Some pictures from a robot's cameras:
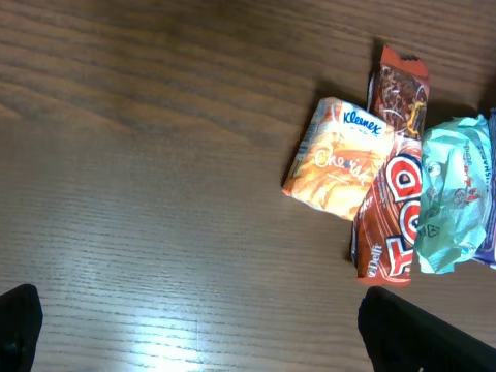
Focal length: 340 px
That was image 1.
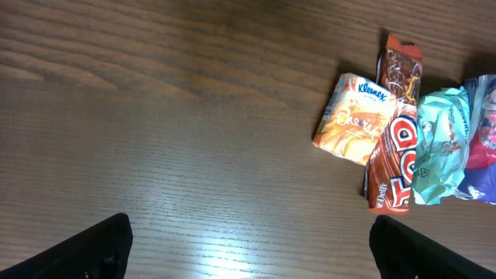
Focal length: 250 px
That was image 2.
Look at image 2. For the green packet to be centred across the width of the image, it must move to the left.
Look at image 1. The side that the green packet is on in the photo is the right.
